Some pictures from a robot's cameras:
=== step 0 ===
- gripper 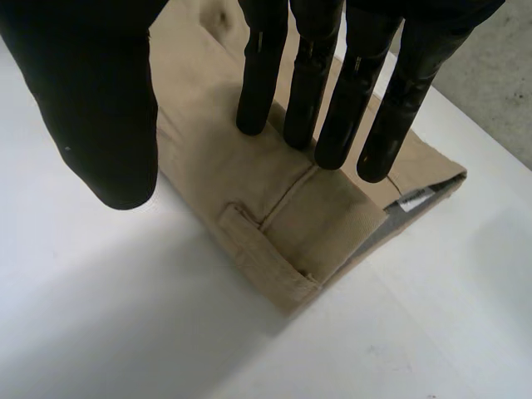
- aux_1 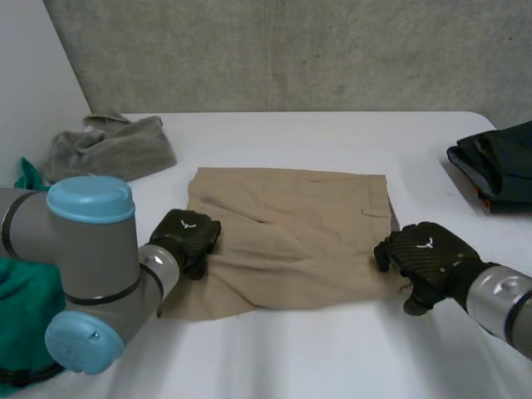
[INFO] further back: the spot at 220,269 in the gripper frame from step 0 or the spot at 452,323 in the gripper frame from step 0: the spot at 452,323 in the gripper frame from step 0
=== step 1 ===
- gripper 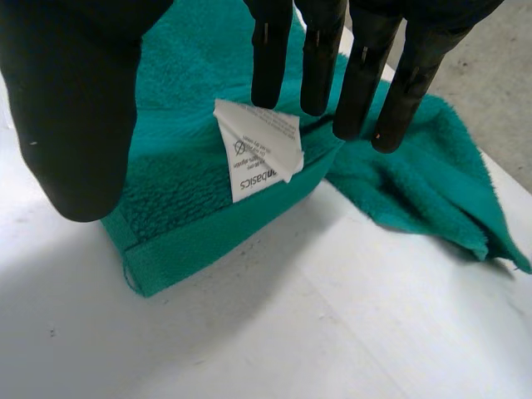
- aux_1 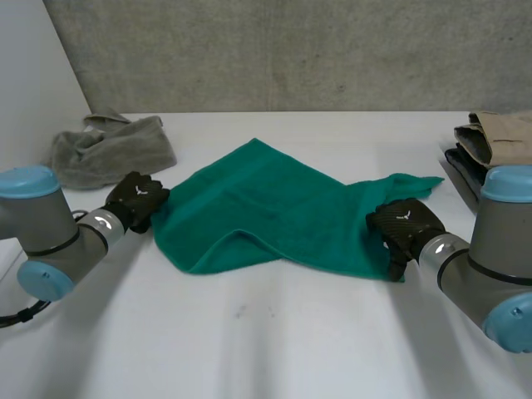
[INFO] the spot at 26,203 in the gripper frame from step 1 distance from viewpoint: 4.7 inches
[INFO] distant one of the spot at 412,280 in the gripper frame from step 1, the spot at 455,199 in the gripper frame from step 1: the spot at 455,199 in the gripper frame from step 1
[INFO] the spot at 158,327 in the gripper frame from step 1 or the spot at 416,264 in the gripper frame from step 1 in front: the spot at 158,327 in the gripper frame from step 1
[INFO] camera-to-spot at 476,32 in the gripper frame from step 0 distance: 23.6 inches
